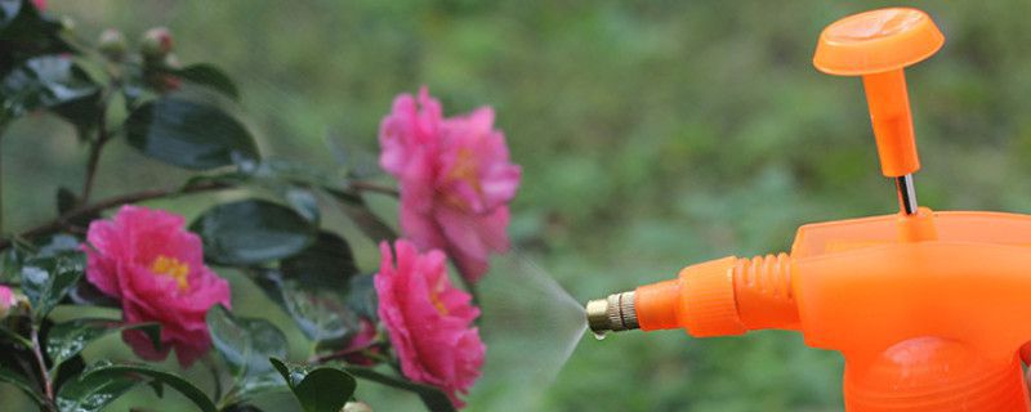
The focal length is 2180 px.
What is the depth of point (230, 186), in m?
0.888
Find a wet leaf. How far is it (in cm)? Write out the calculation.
Position in the image: (190, 134)
Opposite edges: (125, 122), (257, 148)
Apparent size = sqrt((257 - 125)**2 + (148 - 122)**2) = 135 px
Physical size ~ 5.5 cm
Depth = focal length * physical size / apparent size = 2180 * 5.5 / 135 = 88.8 cm
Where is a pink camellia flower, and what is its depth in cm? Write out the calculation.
Position in the image: (451, 180)
Opposite edges: (410, 95), (487, 265)
Apparent size = sqrt((487 - 410)**2 + (265 - 95)**2) = 187 px
Physical size ~ 8.0 cm
Depth = focal length * physical size / apparent size = 2180 * 8.0 / 187 = 93.3 cm
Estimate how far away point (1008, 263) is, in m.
0.713
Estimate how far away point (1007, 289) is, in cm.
71.1
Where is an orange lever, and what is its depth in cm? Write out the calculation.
Position in the image: (883, 72)
Opposite edges: (871, 10), (902, 175)
Apparent size = sqrt((902 - 871)**2 + (175 - 10)**2) = 168 px
Physical size ~ 5.4 cm
Depth = focal length * physical size / apparent size = 2180 * 5.4 / 168 = 70.1 cm
